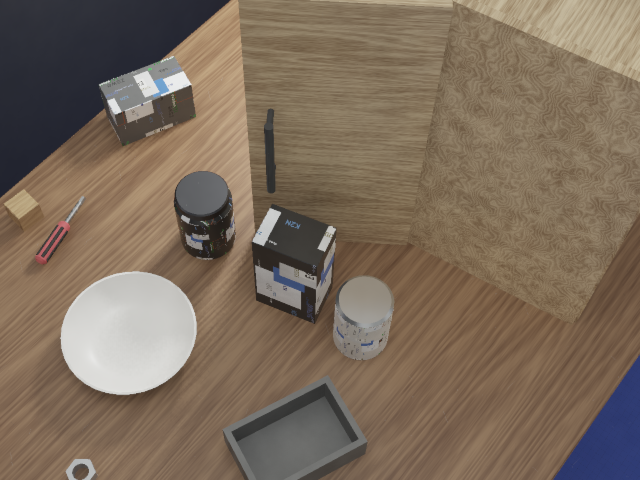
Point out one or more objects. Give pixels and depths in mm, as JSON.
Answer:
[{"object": "box", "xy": [293, 262], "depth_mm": 1201}]

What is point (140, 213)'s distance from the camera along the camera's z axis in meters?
1.41

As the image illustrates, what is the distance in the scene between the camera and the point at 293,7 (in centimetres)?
98.7

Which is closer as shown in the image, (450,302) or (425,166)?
(425,166)

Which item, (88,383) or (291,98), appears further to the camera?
(88,383)

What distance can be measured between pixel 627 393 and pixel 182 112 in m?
1.36

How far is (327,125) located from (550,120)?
0.865ft

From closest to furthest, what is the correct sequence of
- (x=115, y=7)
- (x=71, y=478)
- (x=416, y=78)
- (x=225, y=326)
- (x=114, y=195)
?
(x=416, y=78) → (x=71, y=478) → (x=225, y=326) → (x=114, y=195) → (x=115, y=7)

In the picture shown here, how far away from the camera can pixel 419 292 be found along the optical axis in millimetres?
1354

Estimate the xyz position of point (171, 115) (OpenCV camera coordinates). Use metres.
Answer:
(-0.223, -0.187, 1.465)

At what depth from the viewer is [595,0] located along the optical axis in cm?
98.3

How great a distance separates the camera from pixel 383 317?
47.72 inches

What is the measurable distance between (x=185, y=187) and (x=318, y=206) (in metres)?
0.18

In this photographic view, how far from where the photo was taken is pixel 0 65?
1.59 metres

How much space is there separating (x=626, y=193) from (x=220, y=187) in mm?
520

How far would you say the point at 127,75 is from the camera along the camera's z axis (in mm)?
1437

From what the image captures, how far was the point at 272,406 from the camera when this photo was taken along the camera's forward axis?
121.5cm

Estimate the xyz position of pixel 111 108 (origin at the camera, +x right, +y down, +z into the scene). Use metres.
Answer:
(-0.301, -0.190, 1.406)
